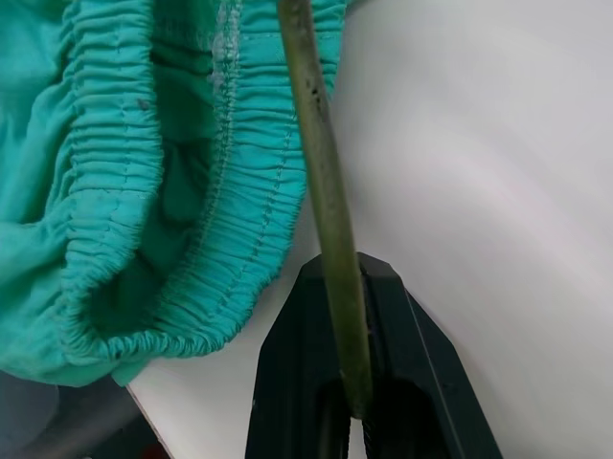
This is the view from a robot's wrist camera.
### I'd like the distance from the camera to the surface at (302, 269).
7.6 centimeters

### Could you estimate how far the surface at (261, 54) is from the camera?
8.7 centimeters

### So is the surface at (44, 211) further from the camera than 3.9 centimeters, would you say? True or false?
true

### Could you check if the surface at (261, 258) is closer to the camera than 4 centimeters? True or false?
false

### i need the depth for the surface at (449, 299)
9.1 centimeters

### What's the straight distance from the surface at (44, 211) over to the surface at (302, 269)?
6.4 centimeters

